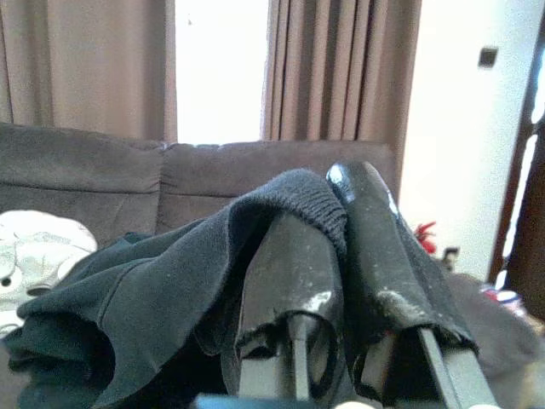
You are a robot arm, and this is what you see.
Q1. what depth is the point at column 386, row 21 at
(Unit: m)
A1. 1.301 meters

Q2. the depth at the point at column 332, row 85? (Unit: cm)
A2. 136.2 centimeters

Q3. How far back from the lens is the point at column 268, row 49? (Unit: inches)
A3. 50.8 inches

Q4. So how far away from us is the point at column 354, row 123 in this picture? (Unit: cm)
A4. 140.5 centimeters

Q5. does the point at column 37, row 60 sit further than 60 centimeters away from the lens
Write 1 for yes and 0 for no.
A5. 1

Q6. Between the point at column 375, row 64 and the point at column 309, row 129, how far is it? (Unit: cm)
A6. 34.9 centimeters

